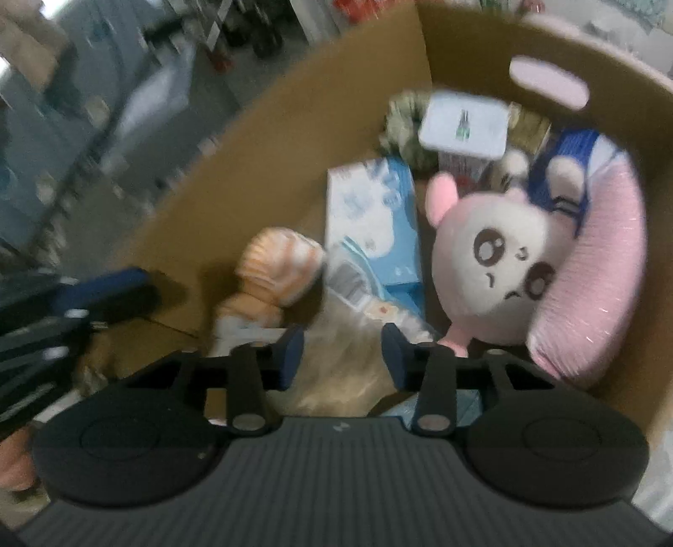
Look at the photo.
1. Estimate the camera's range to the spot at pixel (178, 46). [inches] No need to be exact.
53in
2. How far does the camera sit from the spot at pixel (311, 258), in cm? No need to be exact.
26cm
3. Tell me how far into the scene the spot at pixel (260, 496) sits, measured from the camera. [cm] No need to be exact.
4cm
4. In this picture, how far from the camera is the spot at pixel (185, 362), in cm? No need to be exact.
8cm
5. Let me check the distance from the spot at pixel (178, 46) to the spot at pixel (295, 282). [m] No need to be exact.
1.87m
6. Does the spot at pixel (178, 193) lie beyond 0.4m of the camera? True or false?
false
